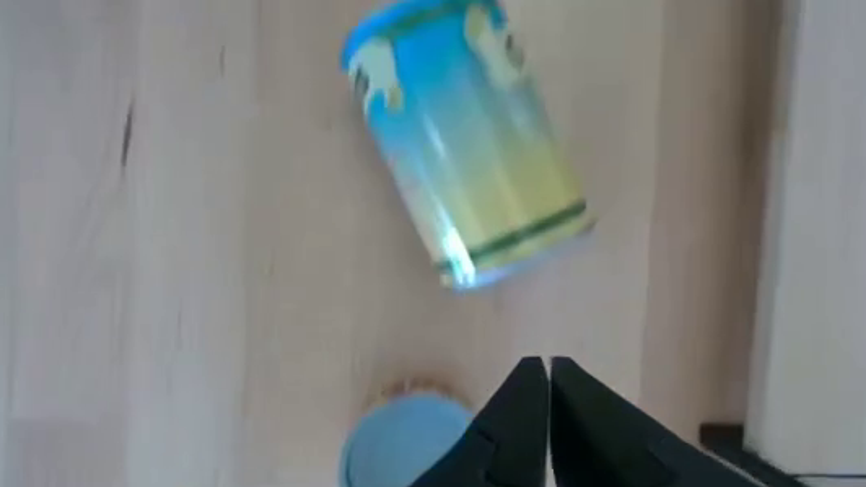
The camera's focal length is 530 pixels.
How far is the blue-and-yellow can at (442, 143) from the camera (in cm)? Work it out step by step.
Real span ≈ 5.9 cm
Endpoints: (388, 167), (539, 101)
Apparent span = √((539 - 388)² + (167 - 101)²) = 165 px
Distance from the camera = focal length · real span / apparent span = 530 · 5.9 / 165 = 19.0 cm
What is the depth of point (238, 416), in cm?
23.5
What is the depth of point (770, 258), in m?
0.226
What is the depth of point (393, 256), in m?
0.242
